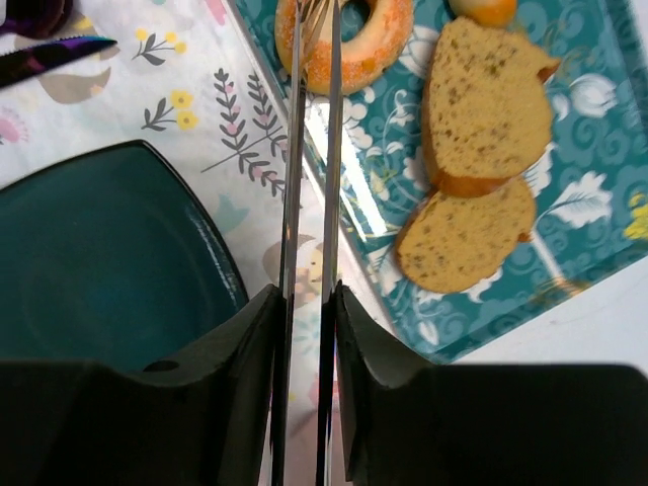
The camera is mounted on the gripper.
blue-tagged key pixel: No blue-tagged key in this image.
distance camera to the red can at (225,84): No red can in this image.
depth at the tan bread slices at (486,101): 10.4 inches.
